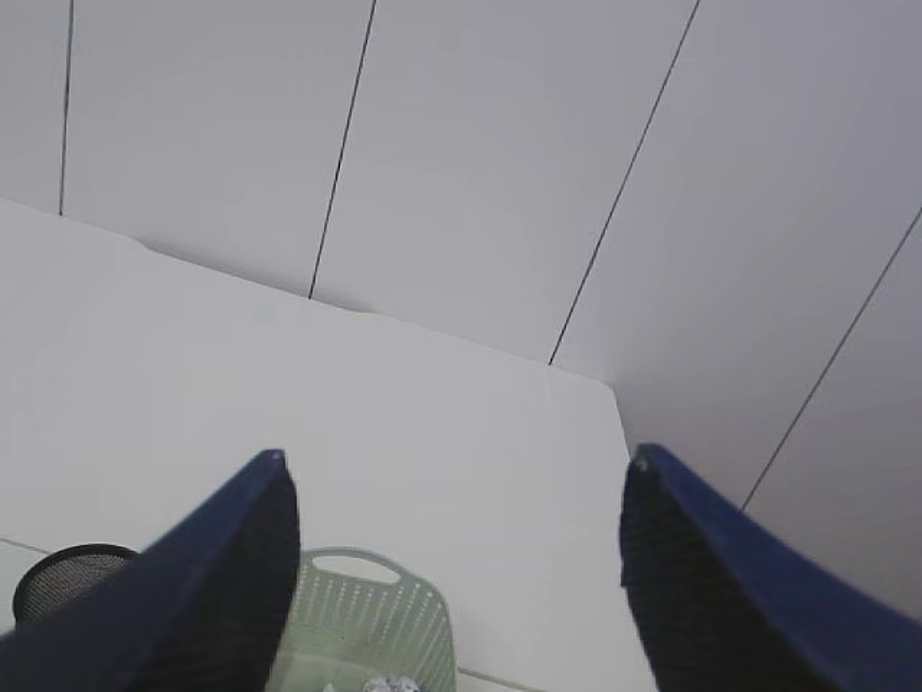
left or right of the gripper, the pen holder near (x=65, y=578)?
left
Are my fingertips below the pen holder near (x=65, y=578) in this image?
no
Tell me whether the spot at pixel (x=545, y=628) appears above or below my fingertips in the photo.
below
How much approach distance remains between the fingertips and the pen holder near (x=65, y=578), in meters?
0.257
